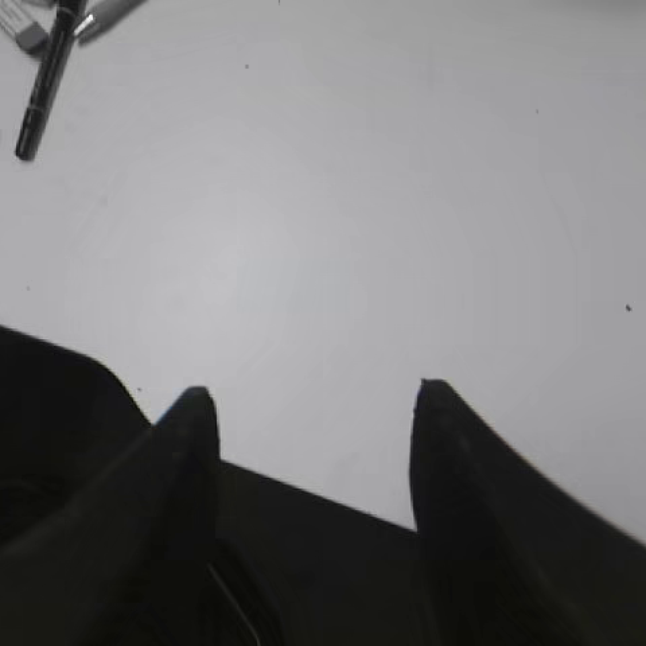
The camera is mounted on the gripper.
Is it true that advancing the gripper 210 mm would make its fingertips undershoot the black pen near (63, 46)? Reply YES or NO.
YES
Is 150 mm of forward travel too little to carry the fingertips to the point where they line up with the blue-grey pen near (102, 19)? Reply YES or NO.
YES
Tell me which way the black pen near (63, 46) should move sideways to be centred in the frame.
right
